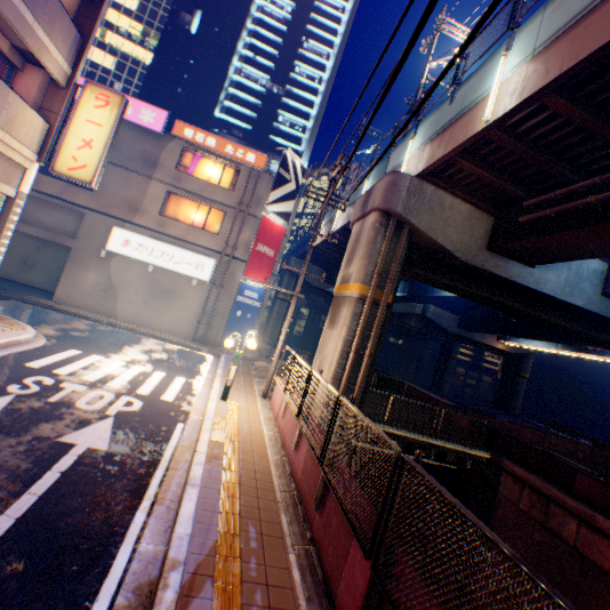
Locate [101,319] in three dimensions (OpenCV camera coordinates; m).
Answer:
(-11.14, 0.74, 20.56)

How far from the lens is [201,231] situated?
2301 cm

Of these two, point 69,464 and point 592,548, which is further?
point 592,548

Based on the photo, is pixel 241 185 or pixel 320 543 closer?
pixel 320 543

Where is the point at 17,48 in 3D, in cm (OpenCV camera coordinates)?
(-893, -801, 1145)

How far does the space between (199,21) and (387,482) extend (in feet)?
207

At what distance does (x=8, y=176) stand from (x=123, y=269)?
11.0 meters

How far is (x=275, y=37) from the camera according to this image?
5127cm

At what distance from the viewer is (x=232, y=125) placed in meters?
50.4

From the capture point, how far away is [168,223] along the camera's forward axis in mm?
22668

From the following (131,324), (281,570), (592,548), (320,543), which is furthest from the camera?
(131,324)

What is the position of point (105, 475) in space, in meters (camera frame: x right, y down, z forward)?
(-3.34, 2.86, 6.41)

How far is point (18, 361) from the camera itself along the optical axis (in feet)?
34.9

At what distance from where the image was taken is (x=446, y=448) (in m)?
16.2

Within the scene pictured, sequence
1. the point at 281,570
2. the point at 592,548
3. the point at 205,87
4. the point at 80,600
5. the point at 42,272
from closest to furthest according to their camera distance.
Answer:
the point at 80,600, the point at 281,570, the point at 592,548, the point at 42,272, the point at 205,87

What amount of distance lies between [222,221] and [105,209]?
6.72 m

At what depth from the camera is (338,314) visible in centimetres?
1397

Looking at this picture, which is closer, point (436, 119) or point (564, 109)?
point (564, 109)

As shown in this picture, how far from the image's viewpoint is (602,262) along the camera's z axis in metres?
14.1

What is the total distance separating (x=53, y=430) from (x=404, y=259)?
11.8 meters

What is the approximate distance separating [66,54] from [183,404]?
11767mm

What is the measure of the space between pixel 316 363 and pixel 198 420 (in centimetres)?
577

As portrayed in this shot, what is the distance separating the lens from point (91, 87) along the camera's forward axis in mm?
12429
